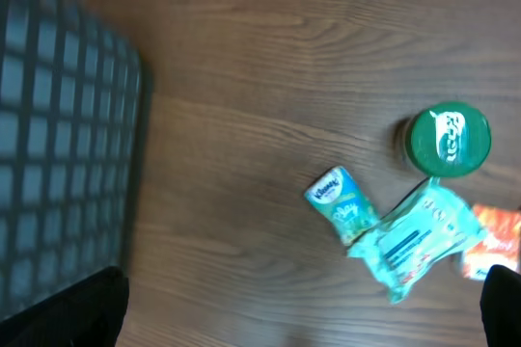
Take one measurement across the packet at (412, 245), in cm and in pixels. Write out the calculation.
True span ≈ 12.1 cm
Edges: (376, 278), (463, 201)
Span in pixels = √((463 - 376)² + (278 - 201)²) = 116 px
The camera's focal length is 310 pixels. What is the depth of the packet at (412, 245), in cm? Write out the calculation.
Depth = focal length × true span / span in pixels = 310 × 12.1 / 116 = 32.3 cm
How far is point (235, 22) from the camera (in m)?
0.375
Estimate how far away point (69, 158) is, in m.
0.264
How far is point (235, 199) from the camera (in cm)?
38.1
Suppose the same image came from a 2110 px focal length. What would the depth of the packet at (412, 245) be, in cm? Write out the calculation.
Depth = focal length × true span / span in pixels = 2110 × 12.1 / 116 = 220.1 cm
